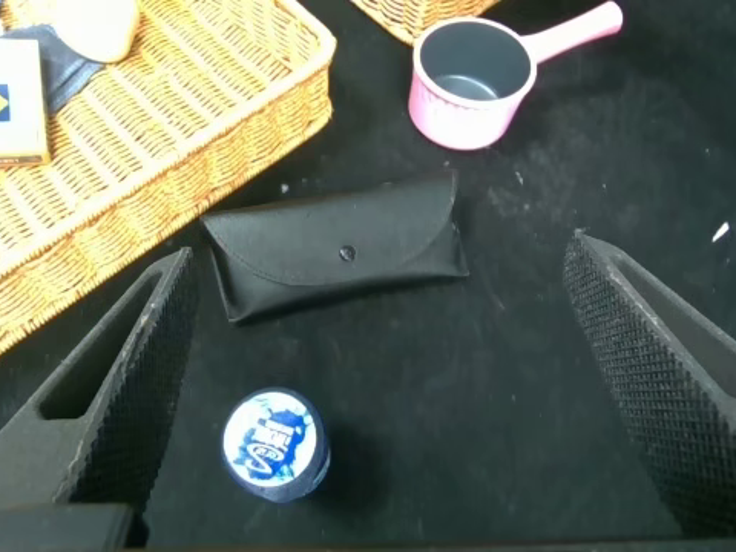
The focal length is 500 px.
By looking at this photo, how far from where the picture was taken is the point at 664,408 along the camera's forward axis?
87mm

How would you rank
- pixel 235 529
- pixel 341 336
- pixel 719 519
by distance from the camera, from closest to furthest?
pixel 719 519, pixel 235 529, pixel 341 336

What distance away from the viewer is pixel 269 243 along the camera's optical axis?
310 mm

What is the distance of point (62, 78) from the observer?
375mm

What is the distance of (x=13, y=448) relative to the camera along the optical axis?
0.07m

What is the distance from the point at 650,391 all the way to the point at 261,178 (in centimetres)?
31.9

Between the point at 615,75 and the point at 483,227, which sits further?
the point at 615,75

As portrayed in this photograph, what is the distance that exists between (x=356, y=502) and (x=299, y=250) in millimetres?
152

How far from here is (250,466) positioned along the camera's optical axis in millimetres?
212

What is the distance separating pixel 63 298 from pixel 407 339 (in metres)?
0.22

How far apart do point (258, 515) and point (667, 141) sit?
16.12 inches

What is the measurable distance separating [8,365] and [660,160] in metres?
0.49

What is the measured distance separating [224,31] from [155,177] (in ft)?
0.64

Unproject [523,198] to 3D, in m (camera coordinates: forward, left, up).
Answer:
(0.376, -0.115, 0.058)

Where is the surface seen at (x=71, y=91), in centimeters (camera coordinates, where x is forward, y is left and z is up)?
(37.5, 23.4, 14.6)

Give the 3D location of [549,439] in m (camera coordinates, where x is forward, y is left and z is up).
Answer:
(0.302, -0.108, -0.098)

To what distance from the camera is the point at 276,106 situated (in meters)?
0.33

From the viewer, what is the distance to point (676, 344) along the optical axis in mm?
86

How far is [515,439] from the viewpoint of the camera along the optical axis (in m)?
0.30

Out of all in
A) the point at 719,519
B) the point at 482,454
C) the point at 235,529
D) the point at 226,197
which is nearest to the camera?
the point at 719,519

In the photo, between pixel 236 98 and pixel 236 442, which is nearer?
pixel 236 442

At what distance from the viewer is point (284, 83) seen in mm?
322

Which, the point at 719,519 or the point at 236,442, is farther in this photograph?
the point at 236,442
